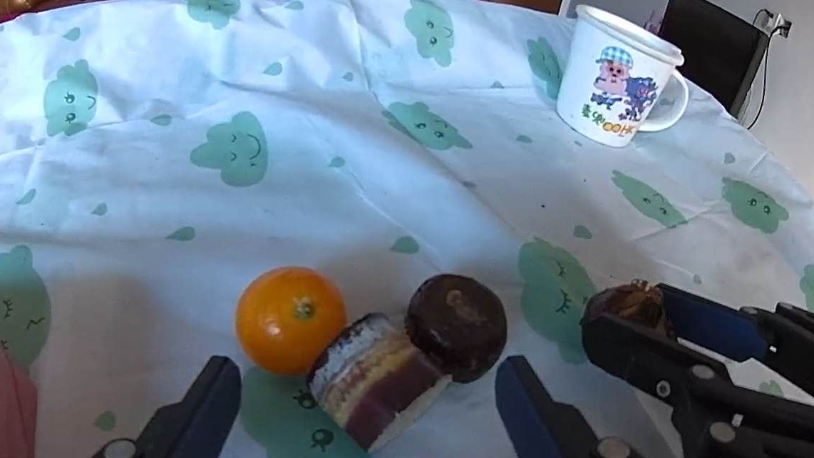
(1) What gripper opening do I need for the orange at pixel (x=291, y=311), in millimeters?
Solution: 30 millimeters
